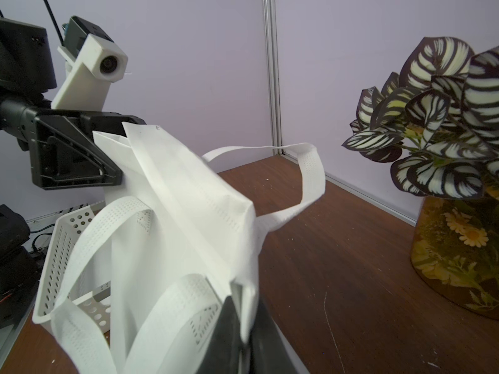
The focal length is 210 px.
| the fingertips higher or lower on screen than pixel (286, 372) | Higher |
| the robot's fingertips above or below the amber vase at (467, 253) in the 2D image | Below |
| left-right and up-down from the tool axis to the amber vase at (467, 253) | Right: 27.7 cm; down: 9.0 cm |
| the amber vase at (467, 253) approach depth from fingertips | 13.2 cm |
